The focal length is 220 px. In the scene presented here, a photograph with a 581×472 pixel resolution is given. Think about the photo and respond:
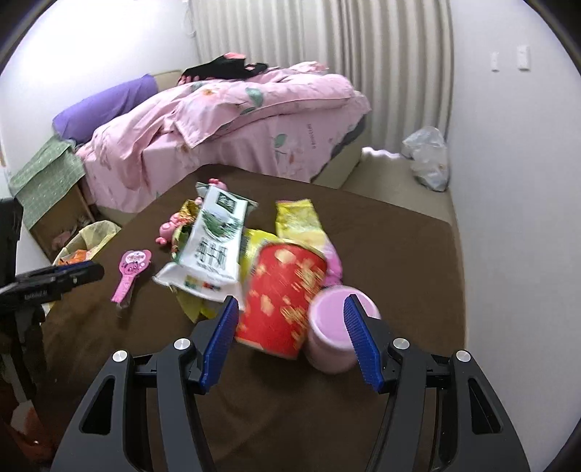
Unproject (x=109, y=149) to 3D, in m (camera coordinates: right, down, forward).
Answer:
(-0.598, -0.316, 0.511)

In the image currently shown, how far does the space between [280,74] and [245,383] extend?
111.6 centimetres

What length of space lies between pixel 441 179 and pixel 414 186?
213 mm

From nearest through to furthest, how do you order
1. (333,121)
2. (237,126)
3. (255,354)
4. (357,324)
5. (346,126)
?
(357,324)
(255,354)
(237,126)
(333,121)
(346,126)

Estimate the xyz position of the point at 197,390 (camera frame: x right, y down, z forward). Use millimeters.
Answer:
(-32, 50, 60)

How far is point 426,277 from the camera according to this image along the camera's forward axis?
0.801ft

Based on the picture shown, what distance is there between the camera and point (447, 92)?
1187 millimetres

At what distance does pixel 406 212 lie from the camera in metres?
0.34

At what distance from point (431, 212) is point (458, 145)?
568 millimetres

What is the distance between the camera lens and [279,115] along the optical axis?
508 millimetres

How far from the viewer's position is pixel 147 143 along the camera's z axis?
1.832 ft

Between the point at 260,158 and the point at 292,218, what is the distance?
263 mm

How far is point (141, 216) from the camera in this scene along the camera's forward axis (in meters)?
0.34

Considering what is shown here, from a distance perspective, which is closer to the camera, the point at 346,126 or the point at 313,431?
the point at 313,431

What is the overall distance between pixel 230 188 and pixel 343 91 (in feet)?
2.21

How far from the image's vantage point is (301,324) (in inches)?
6.17

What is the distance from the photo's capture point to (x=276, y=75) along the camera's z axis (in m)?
0.81

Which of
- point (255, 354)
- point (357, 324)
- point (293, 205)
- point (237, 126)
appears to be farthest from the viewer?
point (237, 126)

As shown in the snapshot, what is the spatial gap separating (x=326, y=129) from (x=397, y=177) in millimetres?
971

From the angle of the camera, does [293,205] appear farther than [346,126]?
No

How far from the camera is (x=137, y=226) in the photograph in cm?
32.2

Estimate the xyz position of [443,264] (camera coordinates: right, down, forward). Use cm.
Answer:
(21.0, 2.7, 25.7)
